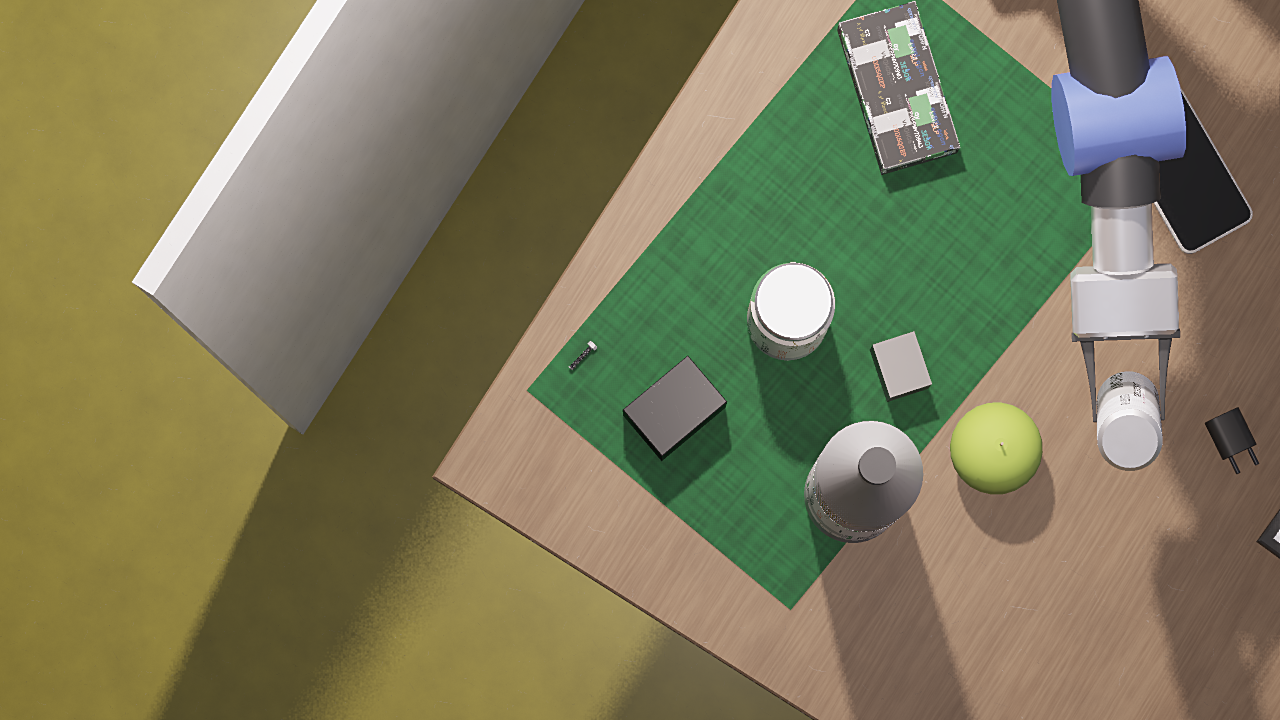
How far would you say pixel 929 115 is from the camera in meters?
2.934

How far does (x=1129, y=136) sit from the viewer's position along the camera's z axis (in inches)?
102.52

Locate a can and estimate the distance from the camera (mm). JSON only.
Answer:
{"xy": [1129, 421], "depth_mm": 2633}

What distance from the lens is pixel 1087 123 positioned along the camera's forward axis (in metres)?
2.598

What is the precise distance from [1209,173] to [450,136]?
0.896 m

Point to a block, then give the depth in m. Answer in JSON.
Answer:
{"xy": [900, 366], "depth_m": 2.900}

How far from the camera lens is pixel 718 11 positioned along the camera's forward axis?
3794 mm

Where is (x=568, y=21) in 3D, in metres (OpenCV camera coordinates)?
(-0.084, -0.397, 3.774)

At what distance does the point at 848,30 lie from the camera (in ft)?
9.655

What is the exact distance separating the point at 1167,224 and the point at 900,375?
0.289 m

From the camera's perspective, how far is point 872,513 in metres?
2.673

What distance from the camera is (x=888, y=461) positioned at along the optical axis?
8.583 ft

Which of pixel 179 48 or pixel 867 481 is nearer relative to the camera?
pixel 867 481

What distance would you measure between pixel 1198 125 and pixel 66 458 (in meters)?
1.447

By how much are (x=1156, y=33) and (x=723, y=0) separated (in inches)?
35.86

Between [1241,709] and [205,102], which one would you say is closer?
[1241,709]

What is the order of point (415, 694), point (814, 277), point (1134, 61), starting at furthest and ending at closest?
point (415, 694) → point (814, 277) → point (1134, 61)

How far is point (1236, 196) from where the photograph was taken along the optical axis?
295.0 centimetres

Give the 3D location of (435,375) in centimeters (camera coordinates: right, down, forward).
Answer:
(-23.8, 1.8, 374.2)
